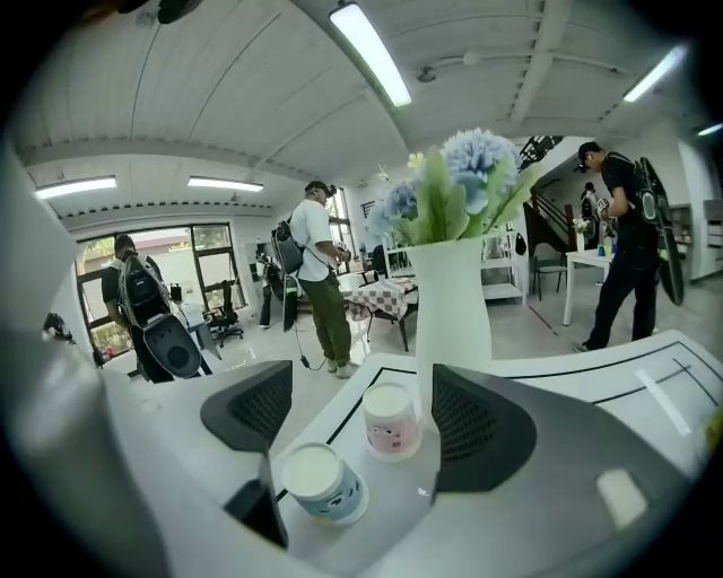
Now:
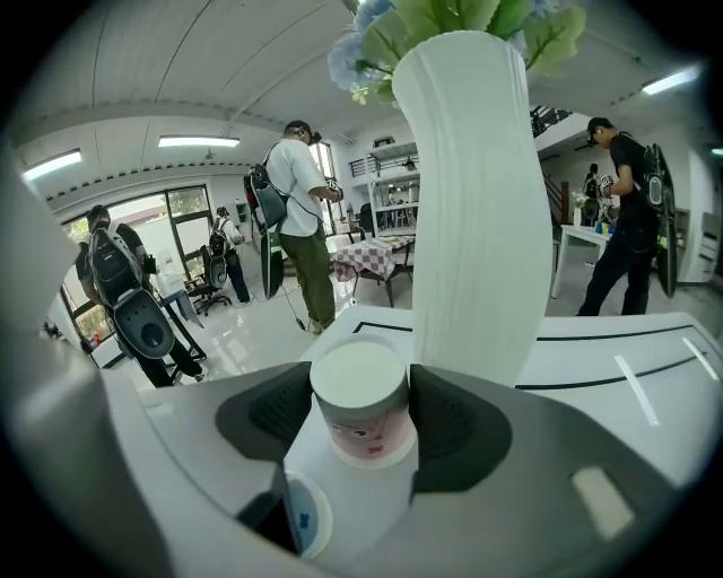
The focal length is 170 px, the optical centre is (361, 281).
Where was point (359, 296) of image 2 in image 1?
[374, 334]
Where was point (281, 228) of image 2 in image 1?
[298, 274]
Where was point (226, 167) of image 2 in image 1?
[248, 208]
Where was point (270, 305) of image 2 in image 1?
[281, 341]
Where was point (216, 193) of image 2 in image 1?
[238, 232]
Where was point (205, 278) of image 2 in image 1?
[223, 310]
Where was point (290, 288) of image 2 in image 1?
[307, 324]
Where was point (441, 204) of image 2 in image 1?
[426, 322]
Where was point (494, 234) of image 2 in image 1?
[449, 338]
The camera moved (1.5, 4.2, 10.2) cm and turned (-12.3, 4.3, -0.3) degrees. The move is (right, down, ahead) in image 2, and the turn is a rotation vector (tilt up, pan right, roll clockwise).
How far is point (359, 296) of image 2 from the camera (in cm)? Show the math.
Same point in image 1: (374, 334)
Lens distortion: small
Without the rotation = (374, 334) rotated by (12.3, -4.3, 0.3) degrees = (361, 296)
Parallax in x = 361 − 359 = 2 px, too small to triangulate
Depth by eye ≈ 214.2 cm
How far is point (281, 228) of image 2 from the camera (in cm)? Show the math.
Same point in image 1: (298, 274)
Lens distortion: small
Without the rotation = (298, 274) rotated by (12.3, -4.3, 0.3) degrees = (281, 235)
Parallax in y = 235 − 228 = 7 px, too small to triangulate
Depth by eye ≈ 104.6 cm
